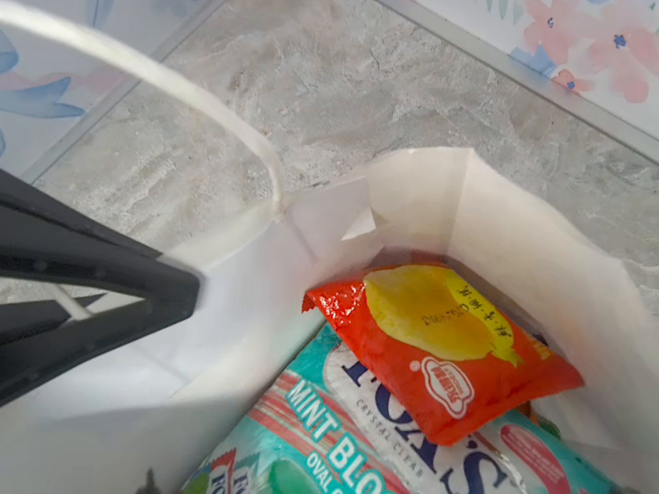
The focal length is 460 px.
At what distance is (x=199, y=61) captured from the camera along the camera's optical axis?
0.53m

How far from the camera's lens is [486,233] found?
0.548ft

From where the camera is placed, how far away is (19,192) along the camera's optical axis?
136 millimetres

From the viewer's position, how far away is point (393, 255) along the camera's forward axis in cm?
21.2

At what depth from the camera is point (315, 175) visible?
0.46 m

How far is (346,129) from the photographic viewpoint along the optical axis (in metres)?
0.47

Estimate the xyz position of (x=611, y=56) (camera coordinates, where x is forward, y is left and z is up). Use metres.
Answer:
(0.408, -0.269, 0.170)

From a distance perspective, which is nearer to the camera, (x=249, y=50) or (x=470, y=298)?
(x=470, y=298)

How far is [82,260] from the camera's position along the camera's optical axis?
0.13 meters

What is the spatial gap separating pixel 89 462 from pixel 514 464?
0.15 metres

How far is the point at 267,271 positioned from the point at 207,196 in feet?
1.01

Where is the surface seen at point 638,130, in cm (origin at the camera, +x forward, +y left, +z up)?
(43.1, -31.4, 11.1)

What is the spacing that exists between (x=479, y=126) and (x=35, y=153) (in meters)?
0.49

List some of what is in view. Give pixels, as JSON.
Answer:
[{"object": "white cord handle", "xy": [50, 33]}]

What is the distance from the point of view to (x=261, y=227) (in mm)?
162

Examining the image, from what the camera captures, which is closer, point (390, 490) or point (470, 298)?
point (390, 490)

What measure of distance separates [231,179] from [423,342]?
334 mm

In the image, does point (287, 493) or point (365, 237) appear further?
point (365, 237)
